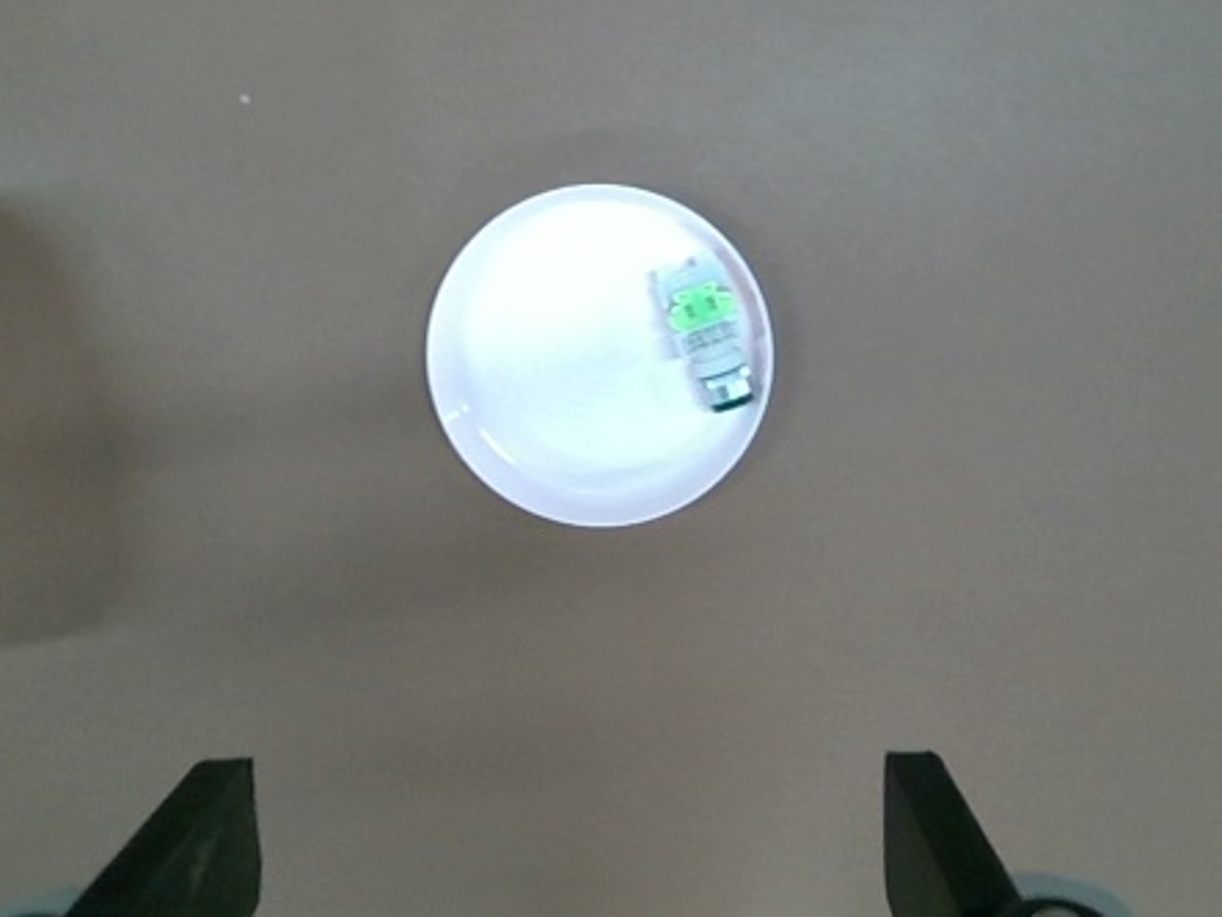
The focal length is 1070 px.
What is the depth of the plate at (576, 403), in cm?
57.1
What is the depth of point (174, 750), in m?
0.627
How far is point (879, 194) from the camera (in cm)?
57.0
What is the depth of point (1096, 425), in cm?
58.6
